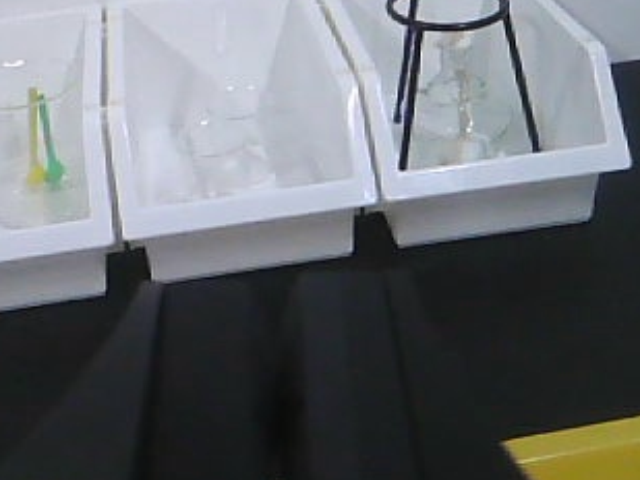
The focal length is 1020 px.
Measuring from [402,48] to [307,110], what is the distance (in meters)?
0.084

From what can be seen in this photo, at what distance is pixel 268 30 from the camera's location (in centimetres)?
77.1

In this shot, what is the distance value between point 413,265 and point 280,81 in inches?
7.75

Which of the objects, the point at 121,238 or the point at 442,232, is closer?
the point at 121,238

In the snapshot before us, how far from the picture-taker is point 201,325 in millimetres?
105

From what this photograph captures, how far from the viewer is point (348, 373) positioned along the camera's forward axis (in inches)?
3.73

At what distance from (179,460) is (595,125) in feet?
1.951

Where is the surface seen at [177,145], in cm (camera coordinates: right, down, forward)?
(-10.6, -6.9, 75.4)

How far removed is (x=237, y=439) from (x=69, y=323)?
554mm

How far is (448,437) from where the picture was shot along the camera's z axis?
0.088 metres

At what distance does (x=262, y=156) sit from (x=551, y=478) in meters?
0.346

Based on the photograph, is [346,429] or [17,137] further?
[17,137]

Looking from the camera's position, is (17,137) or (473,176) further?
(17,137)

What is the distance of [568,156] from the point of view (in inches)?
24.81

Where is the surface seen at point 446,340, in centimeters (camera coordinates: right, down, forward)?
(7.1, 5.6, 59.8)

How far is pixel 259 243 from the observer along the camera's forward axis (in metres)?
0.638

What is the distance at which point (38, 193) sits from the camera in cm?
70.2

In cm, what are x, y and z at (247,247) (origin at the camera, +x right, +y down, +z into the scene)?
(-4.5, 0.5, 63.9)

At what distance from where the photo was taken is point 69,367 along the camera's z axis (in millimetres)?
593

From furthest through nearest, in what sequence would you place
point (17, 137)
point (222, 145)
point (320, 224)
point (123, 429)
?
1. point (222, 145)
2. point (17, 137)
3. point (320, 224)
4. point (123, 429)

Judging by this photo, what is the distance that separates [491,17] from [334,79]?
11.1 centimetres

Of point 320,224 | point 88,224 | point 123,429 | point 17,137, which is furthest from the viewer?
point 17,137

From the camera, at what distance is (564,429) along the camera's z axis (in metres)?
0.541
